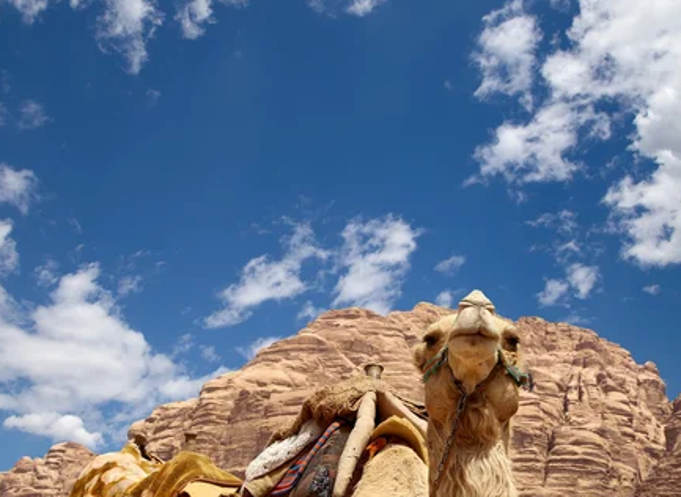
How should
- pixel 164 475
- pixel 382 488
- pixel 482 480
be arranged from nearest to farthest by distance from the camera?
pixel 482 480
pixel 382 488
pixel 164 475

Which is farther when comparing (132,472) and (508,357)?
(132,472)

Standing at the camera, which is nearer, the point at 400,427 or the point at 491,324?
the point at 491,324

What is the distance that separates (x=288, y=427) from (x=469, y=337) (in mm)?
1987

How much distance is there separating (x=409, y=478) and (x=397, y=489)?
0.28ft

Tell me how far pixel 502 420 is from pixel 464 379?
25 centimetres

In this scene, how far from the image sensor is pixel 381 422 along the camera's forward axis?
419cm

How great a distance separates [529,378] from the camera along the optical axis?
352 cm

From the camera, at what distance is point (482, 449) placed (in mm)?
3144

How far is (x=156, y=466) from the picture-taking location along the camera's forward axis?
23.6 ft

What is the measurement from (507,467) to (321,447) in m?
1.19

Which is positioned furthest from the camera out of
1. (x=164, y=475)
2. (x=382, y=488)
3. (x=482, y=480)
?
(x=164, y=475)

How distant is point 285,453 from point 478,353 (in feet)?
5.47

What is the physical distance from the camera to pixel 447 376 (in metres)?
3.23

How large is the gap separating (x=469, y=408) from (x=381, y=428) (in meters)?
0.89

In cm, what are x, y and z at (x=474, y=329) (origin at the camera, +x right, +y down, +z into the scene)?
(45, 27, 310)

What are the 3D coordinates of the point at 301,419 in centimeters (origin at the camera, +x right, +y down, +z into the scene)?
(-20, 87, 469)

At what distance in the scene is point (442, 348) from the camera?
3.34 meters

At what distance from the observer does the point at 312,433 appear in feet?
14.6

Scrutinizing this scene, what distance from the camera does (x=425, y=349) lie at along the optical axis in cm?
345

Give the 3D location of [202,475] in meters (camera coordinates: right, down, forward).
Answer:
(-0.92, 1.52, 6.08)

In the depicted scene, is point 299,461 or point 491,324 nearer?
point 491,324

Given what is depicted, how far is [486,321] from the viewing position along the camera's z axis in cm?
312
